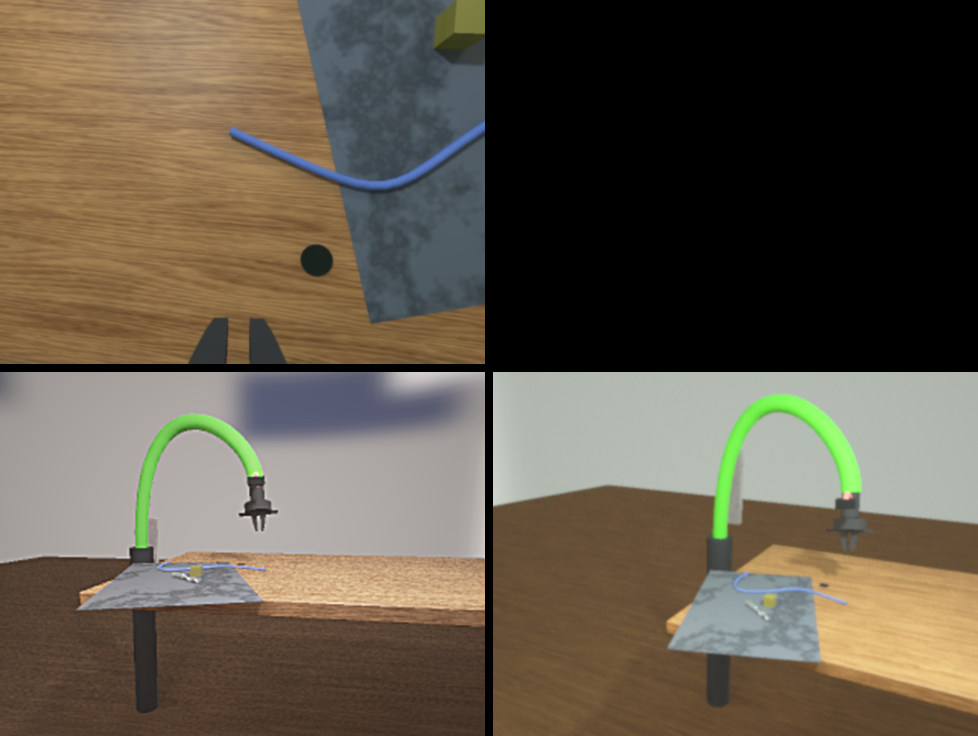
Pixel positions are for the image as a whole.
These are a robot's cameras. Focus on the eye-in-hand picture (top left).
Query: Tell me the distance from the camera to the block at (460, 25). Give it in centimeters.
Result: ~18.3 centimeters.
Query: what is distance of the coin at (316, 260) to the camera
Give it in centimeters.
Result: ~21.4 centimeters.
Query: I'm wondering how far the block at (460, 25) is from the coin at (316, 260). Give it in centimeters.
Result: ~19.3 centimeters.
